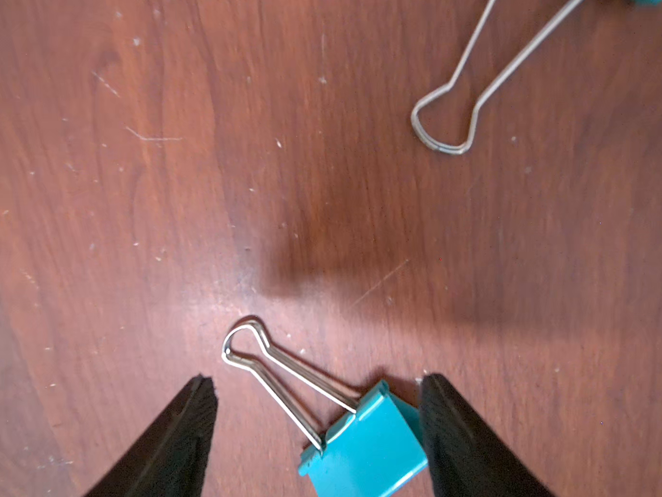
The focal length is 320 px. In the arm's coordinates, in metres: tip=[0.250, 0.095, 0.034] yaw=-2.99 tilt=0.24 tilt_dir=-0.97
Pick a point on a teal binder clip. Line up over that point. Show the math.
Teal binder clip: at (368, 455)
Spot straight below the gripper: (331, 336)
Error right in the image ≈ 0.015 m
Error up in the image ≈ -0.038 m
Image right, in the arm's axes = (cos(yaw), sin(yaw)) = (cos(-2.99), sin(-2.99)) = (-0.989, -0.151)
Image up, in the arm's axes = (-sin(yaw), cos(yaw)) = (0.151, -0.989)
Move = error right * image right + error up * image up = 0.015 * (-0.989, -0.151) + (-0.038) * (0.151, -0.989) = (-0.021, 0.035) m
Goal = tip + move = (0.250, 0.095) + (-0.021, 0.035) = (0.229, 0.130) m
Length of the move = sqrt((-0.021)^2 + 0.035^2) = 0.041 m
Lined up before moving (within 0.02 m)? 0.041 >= 0.02, so no
